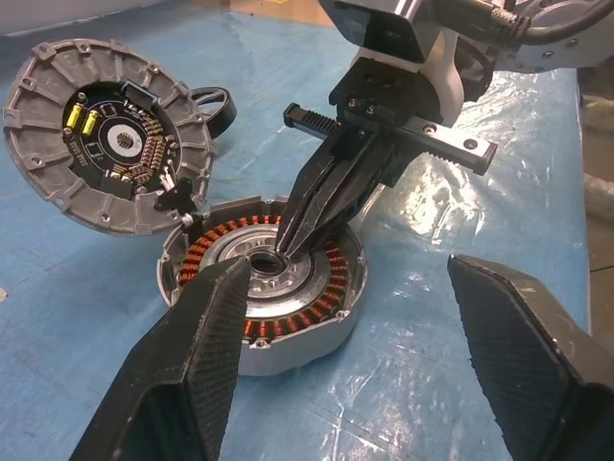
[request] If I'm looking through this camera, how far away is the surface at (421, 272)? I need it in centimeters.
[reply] approximately 20.8 centimeters
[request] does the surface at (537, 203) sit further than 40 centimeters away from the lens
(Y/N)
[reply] N
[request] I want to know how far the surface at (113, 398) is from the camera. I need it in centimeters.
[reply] approximately 5.9 centimeters
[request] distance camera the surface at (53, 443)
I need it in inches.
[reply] approximately 5.4 inches
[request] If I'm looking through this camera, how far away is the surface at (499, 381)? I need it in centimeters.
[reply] approximately 7.8 centimeters
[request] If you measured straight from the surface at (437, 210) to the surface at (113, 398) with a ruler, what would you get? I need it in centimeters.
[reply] approximately 22.8 centimeters
